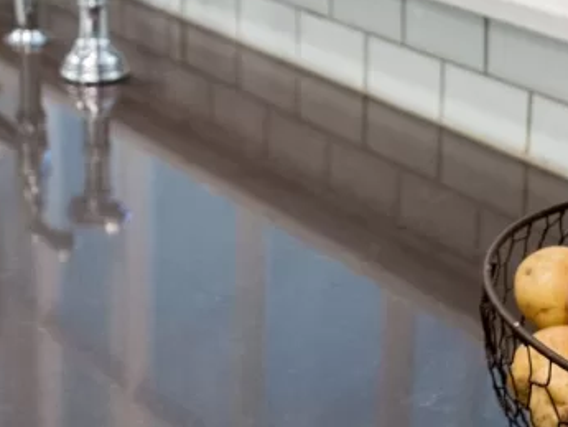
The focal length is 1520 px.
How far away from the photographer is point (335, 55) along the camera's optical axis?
1.51 metres

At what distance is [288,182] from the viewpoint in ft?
4.22

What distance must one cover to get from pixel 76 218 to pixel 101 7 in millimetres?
402

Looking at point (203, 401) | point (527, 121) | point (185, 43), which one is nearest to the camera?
point (203, 401)

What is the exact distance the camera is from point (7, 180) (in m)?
1.29

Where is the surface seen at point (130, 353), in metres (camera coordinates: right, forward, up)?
(-0.10, 0.97, -0.09)

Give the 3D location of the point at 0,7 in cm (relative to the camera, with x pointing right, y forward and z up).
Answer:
(-34, 184, 25)

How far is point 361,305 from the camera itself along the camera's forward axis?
41.5 inches

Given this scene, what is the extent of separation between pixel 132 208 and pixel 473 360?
0.37m

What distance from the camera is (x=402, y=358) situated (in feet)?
3.20

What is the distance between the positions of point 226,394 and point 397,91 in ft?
1.90

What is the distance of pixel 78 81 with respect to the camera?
5.07ft

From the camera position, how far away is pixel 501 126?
133 centimetres

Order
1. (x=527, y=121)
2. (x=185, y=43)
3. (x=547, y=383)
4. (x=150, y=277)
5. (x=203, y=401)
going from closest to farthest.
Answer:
(x=547, y=383)
(x=203, y=401)
(x=150, y=277)
(x=527, y=121)
(x=185, y=43)

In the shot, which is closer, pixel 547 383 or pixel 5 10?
pixel 547 383

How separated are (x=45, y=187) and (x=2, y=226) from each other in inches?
3.7

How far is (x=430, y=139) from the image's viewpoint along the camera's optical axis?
137 cm

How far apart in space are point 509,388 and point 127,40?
1.00m

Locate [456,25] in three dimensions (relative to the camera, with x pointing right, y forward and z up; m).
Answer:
(0.15, 1.34, 0.17)

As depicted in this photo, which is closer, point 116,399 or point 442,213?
point 116,399

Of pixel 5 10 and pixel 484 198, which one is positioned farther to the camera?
pixel 5 10

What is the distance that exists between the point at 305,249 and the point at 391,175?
175mm

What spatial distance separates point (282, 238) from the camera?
3.84 feet
